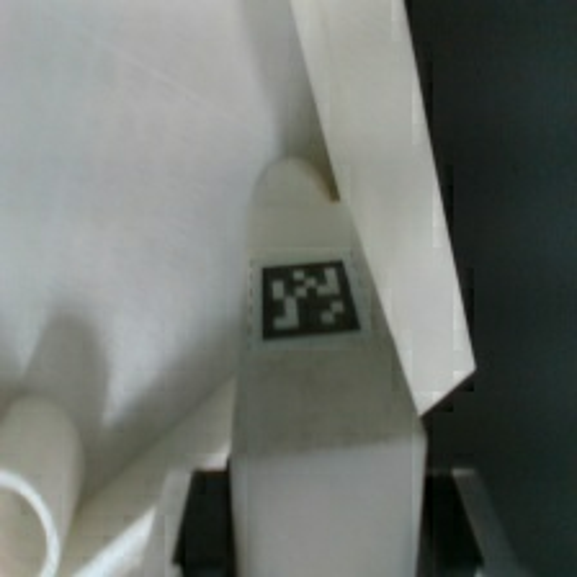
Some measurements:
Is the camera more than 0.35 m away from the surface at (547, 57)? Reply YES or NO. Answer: NO
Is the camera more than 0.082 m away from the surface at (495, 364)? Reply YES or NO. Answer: YES
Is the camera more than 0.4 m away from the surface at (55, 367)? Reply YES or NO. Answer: NO
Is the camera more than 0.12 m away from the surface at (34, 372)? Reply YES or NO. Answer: YES
